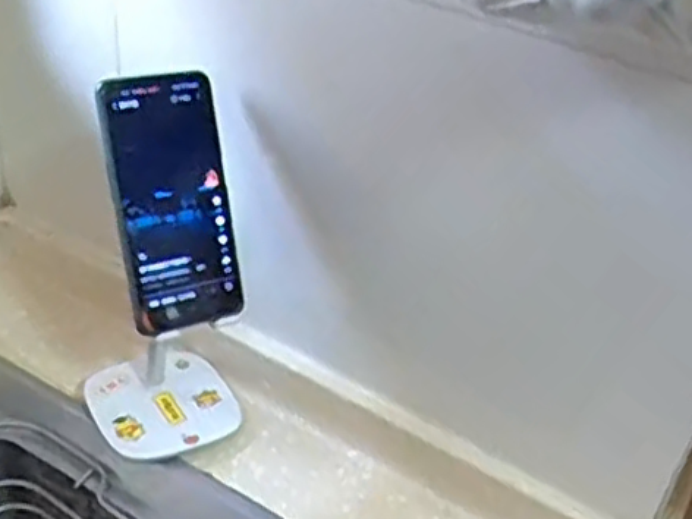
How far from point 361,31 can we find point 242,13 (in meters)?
0.092

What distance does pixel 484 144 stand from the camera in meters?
0.507

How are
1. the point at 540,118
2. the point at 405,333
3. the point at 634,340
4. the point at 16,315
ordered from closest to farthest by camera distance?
the point at 540,118
the point at 634,340
the point at 405,333
the point at 16,315

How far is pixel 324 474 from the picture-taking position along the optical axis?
0.651 meters

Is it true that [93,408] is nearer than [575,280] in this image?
No

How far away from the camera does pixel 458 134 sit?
1.690 feet

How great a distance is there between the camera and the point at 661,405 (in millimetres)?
543

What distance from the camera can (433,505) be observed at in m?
0.634

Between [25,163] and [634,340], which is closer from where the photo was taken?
[634,340]

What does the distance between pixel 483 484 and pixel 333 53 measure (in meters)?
0.308

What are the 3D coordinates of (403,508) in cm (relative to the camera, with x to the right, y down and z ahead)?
(4.1, 17.7, 62.9)

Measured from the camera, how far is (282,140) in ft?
1.966

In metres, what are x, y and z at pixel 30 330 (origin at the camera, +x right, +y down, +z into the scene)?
(-0.268, 0.060, 0.741)

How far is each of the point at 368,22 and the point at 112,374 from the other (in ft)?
1.148

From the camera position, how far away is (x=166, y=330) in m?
0.585

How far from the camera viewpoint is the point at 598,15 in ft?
1.029

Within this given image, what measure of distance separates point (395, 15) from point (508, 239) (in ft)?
0.496

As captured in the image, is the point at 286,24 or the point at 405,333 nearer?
the point at 286,24

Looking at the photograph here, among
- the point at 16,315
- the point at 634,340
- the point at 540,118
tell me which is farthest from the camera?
the point at 16,315

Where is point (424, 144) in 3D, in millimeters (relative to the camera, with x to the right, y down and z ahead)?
(48, -70, 537)

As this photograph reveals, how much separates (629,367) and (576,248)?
88mm

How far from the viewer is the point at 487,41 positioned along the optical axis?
45.8 centimetres

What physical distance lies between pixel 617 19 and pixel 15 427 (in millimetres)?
545
